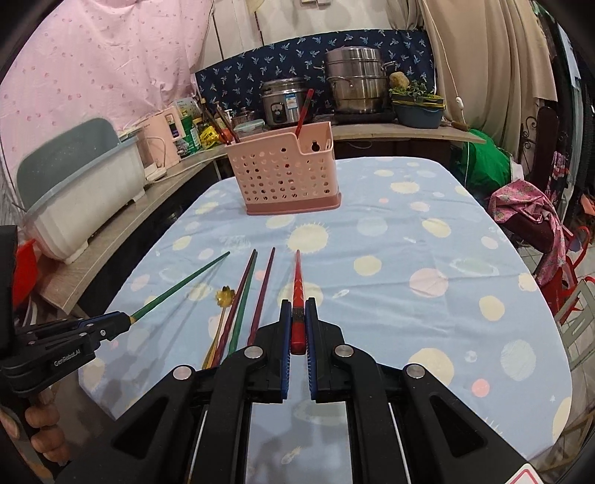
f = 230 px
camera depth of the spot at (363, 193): 428 millimeters
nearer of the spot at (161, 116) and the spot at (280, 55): the spot at (161, 116)
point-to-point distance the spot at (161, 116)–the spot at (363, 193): 836 millimeters
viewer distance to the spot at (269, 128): 1080 millimeters
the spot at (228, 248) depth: 374 millimeters
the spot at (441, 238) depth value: 286 millimeters
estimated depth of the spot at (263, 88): 933 millimeters
